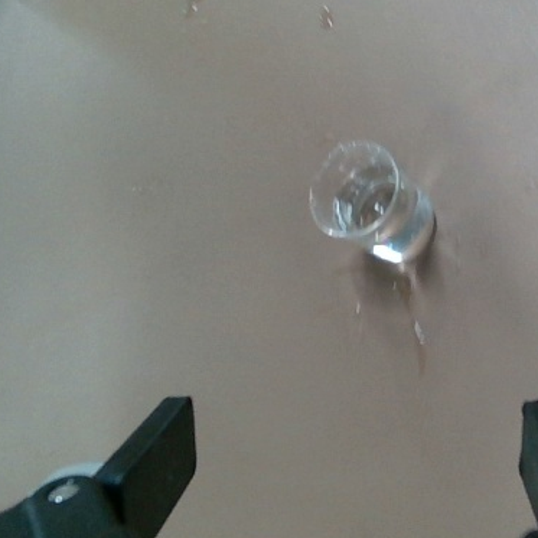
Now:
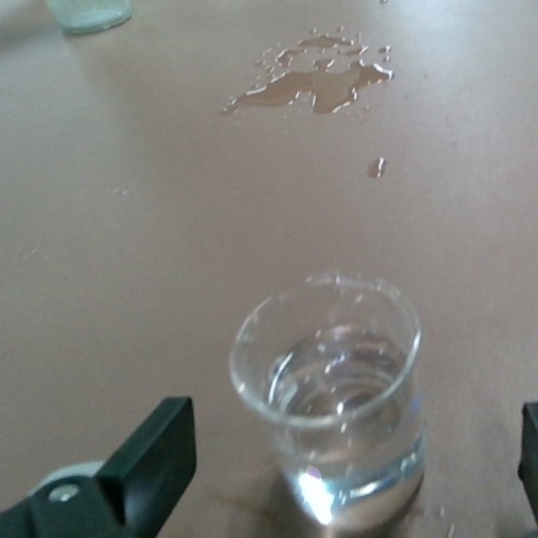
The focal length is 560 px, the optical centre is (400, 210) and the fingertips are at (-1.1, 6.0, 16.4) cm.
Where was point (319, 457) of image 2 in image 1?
[380, 237]
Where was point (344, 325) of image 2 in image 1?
[355, 168]
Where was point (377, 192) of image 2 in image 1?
[337, 41]
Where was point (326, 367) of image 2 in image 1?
[359, 192]
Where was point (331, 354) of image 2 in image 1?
[358, 188]
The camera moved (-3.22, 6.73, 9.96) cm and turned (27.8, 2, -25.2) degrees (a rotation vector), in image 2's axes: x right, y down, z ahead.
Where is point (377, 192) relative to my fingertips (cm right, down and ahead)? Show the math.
Match in image 1: (337, 41)
Lens distortion: small
Without the rotation = (337, 41) rotated by (-27.8, -2, 25.2) degrees = (337, 295)
Parallax in y = 295 - 192 = 103 px
Pixels from centre = 295 - 210 = 85 px
Depth = (focal length · move down - pixels from centre · move ahead) / parallax = (560 · 6.73 - 85 · 9.96) / 103 = (3768.8 - 846.6) / 103 = 2922.2 / 103 = 28.4 cm
Right of the camera = (x - centre x) · depth / focal length = (377 - 400) · 28.4 / 560 = -1.2 cm
Down from the camera = (y - centre y) · depth / focal length = (192 - 210) · 28.4 / 560 = -0.9 cm
Offset = (right, down, depth) - fingertips = (-1.2, -0.9, 28.4) - (-1.1, 6.0, 16.4) = (-0.1, -6.9, 12.0) cm
Between the fingers? no
